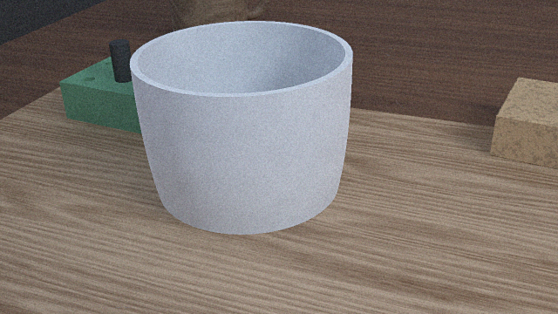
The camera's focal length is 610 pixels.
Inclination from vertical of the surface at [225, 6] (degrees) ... 2 deg
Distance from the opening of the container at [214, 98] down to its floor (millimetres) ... 77 millimeters
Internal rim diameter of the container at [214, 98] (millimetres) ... 108 millimeters
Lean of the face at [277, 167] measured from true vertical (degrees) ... 3 deg
